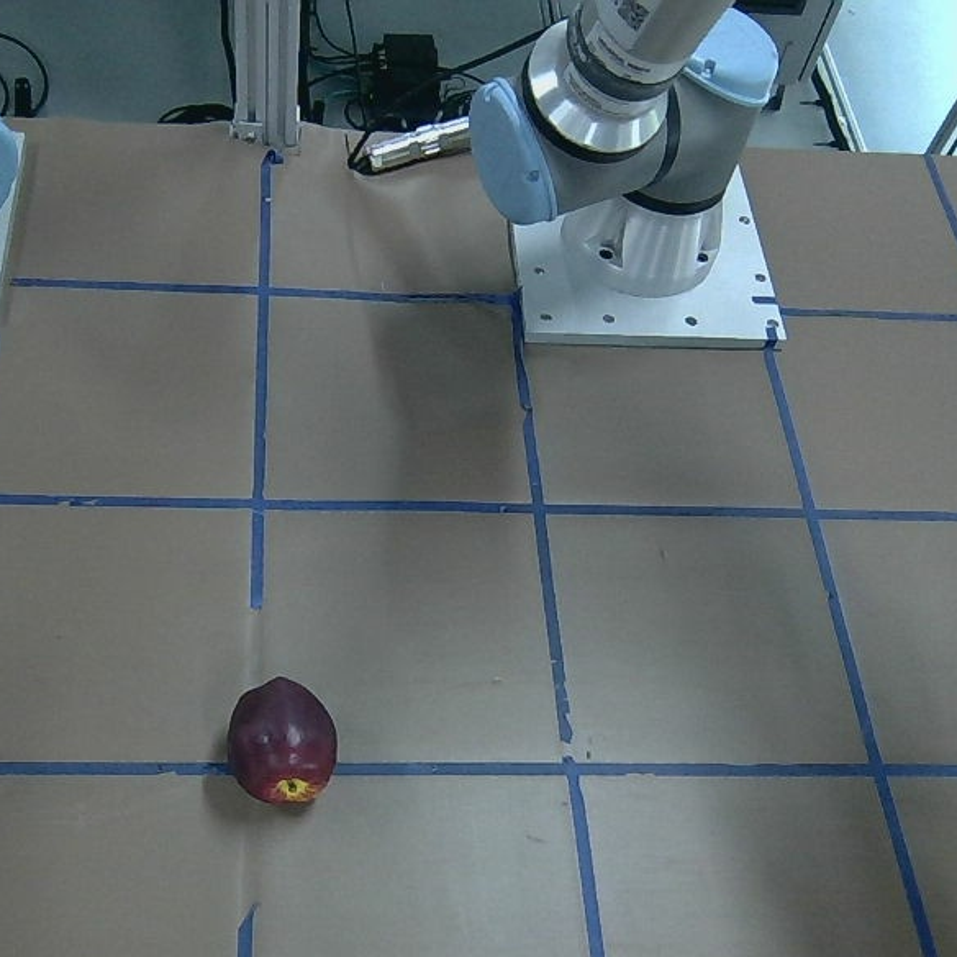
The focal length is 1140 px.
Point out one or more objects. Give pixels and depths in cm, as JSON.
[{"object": "aluminium frame post", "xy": [267, 33], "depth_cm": 109.0}]
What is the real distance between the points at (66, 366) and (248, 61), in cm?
35.5
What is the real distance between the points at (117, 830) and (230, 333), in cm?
47.9
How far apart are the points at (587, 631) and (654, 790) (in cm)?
14.0
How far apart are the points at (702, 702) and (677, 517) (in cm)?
17.5
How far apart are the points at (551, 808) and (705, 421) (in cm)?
41.0
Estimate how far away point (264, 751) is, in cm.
78.6
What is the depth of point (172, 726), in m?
0.866
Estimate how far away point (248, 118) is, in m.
1.165
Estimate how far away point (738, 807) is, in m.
0.861
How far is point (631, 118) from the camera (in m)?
0.866
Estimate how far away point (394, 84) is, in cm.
221.8
